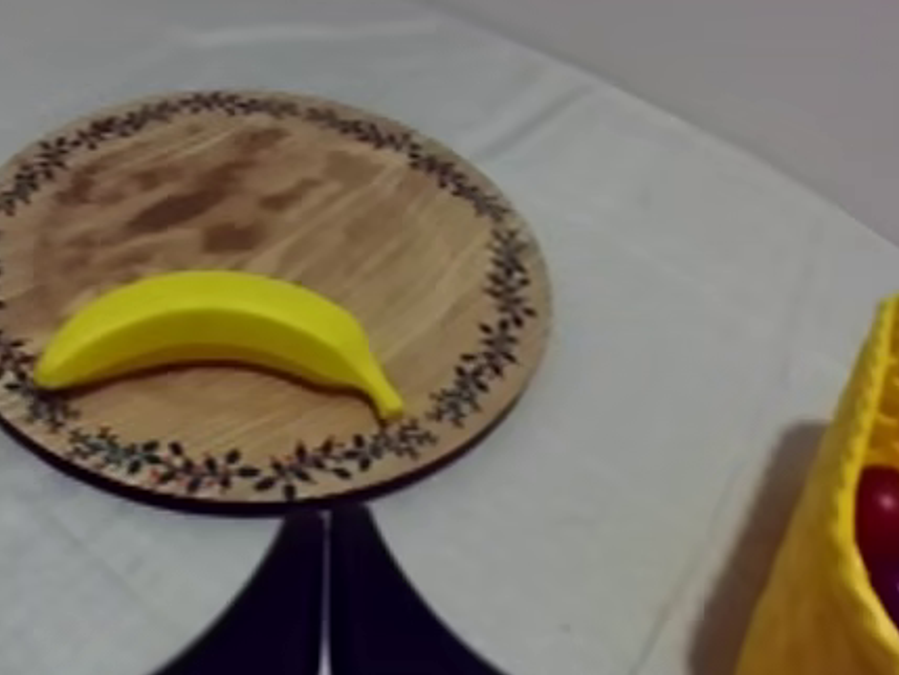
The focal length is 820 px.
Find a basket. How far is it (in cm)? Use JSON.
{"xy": [826, 619], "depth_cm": 20.5}
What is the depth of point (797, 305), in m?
0.450
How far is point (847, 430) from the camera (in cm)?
24.1
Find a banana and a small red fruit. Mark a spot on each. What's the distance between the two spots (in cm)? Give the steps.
Banana: pixel (216, 328), depth: about 32.9 cm
Small red fruit: pixel (885, 510), depth: about 29.6 cm
Difference in the image plane: about 29.8 cm
Depth difference = 32.9 - 29.6 = 3.3 cm
Straight-line distance = sqrt(difference in the image plane^2 + depth difference^2) = sqrt(29.8^2 + 3.3^2) = 30.0 cm
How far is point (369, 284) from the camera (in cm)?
39.7
